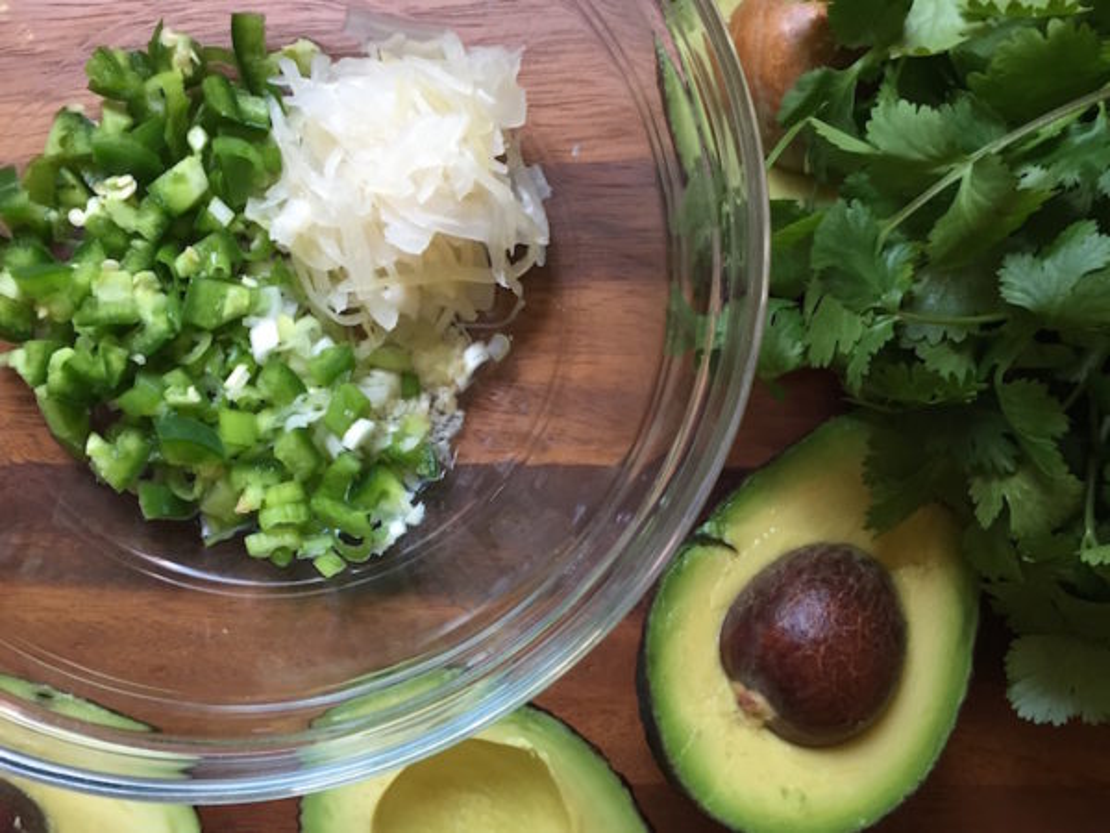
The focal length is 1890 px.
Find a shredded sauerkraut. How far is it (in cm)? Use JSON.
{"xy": [406, 182], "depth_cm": 36.8}
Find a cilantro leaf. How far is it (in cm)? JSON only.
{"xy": [929, 130], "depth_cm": 34.2}
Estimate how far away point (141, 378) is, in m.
0.374
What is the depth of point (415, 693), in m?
0.376
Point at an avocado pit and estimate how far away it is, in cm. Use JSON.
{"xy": [816, 645], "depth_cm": 36.9}
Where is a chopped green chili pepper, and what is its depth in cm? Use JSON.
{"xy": [250, 49], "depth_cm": 37.9}
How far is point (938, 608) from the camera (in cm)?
37.3
